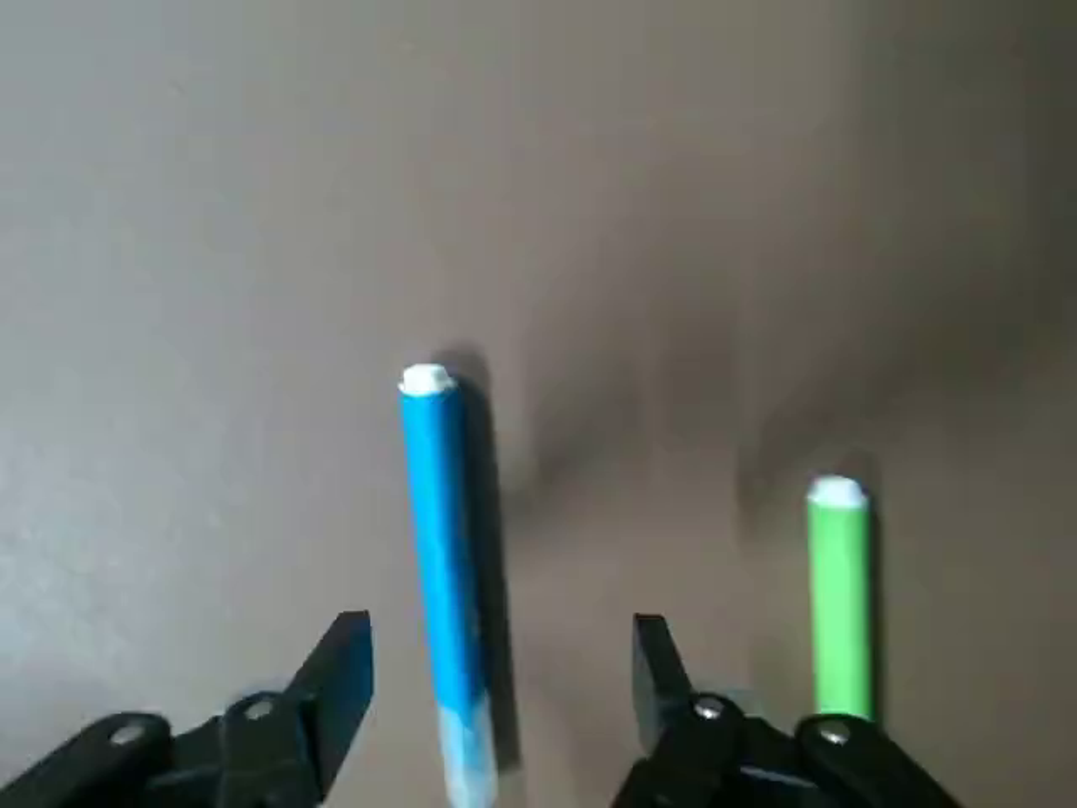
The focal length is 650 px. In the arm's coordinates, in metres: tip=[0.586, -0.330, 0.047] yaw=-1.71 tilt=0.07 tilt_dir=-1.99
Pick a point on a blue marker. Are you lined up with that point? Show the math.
Blue marker: pixel (441, 537)
Going straight down, the gripper lands at: (503, 574)
Error right in the picture ≈ -0.016 m
Error up in the picture ≈ 0.015 m
Picture right, in the arm's axes = (cos(yaw), sin(yaw)) = (cos(-1.71), sin(-1.71)) = (-0.139, -0.990)
Picture up, in the arm's axes = (-sin(yaw), cos(yaw)) = (0.990, -0.139)
Move = error right × picture right + error up × picture up = -0.016 × (-0.139, -0.990) + 0.015 × (0.990, -0.139) = (0.017, 0.014) m
Target = tip + move = (0.586, -0.330) + (0.017, 0.014) = (0.603, -0.316) m
Distance to move = √(0.017² + 0.014²) = 0.022 m
Lined up (within 0.02 m)? 0.022 ≥ 0.02, so no
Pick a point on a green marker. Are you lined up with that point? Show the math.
Green marker: pixel (840, 606)
Going straight down, the gripper lands at: (503, 574)
Error right in the picture ≈ 0.099 m
Error up in the picture ≈ -0.010 m
Picture right, in the arm's axes = (cos(yaw), sin(yaw)) = (cos(-1.71), sin(-1.71)) = (-0.139, -0.990)
Picture up, in the arm's axes = (-sin(yaw), cos(yaw)) = (0.990, -0.139)
Move = error right × picture right + error up × picture up = 0.099 × (-0.139, -0.990) + (-0.010) × (0.990, -0.139) = (-0.024, -0.097) m
Target = tip + move = (0.586, -0.330) + (-0.024, -0.097) = (0.562, -0.427) m
Distance to move = √((-0.024)² + (-0.097)²) = 0.100 m
Lined up (within 0.02 m)? 0.100 ≥ 0.02, so no
